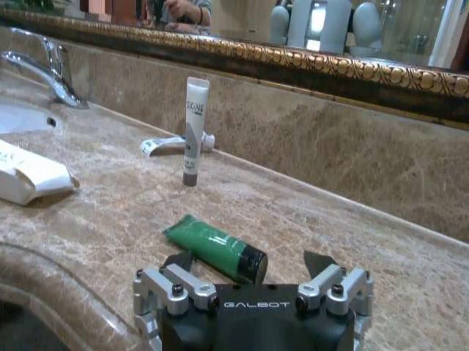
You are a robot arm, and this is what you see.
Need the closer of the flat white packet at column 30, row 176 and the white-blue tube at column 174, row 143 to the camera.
The flat white packet, I think.

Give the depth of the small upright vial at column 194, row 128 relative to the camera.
It's about 33.6 centimeters away.

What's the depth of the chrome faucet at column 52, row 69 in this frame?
About 63.3 centimeters.

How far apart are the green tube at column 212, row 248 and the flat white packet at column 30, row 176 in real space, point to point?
Approximately 18.3 centimeters.

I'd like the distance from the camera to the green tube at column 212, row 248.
Looks like 20.8 centimeters.

